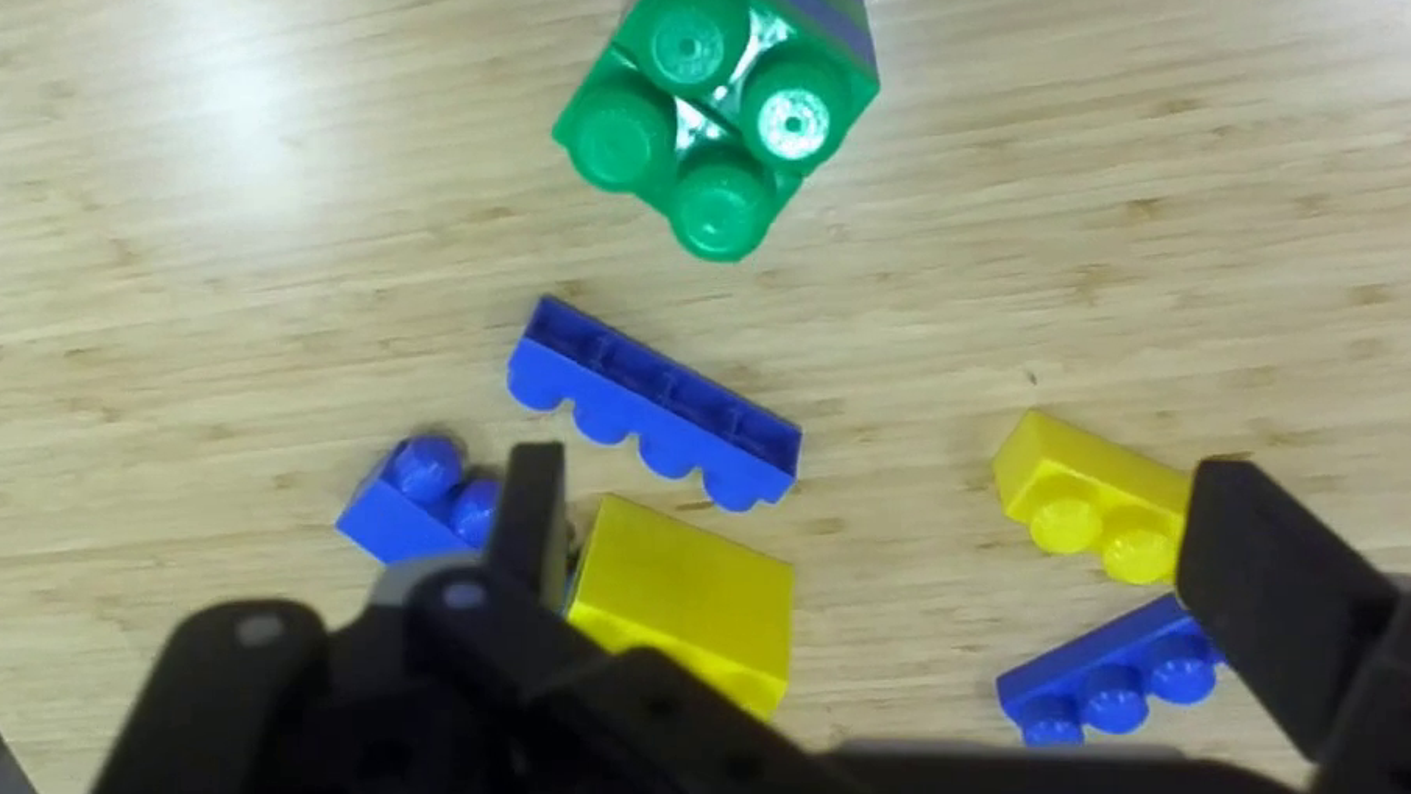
Question: Imagine looking back at the camera from the far side of the scene. Would the green LEGO block near 721,100 be on your right or left compared to the blue brick near 417,513?
Answer: left

Question: Swinging the camera to the left, is the blue brick near 417,513 lost from view earlier or later than the middle of the current shot?
Answer: later

Question: In a depth image where larger numbers mean farther from the camera, which would have the smaller value, the blue brick near 417,513 or the green LEGO block near 721,100?
Answer: the green LEGO block

